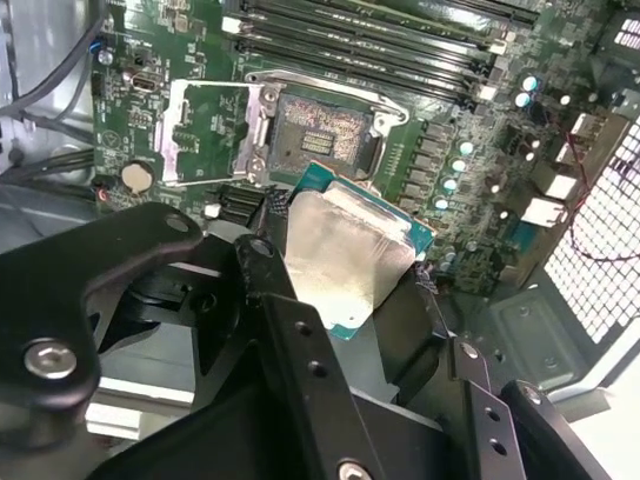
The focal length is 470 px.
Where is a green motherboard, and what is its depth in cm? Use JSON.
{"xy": [480, 73], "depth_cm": 26.6}
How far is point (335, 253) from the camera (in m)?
0.145
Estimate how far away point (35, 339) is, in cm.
6.2
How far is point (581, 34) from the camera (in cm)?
26.1
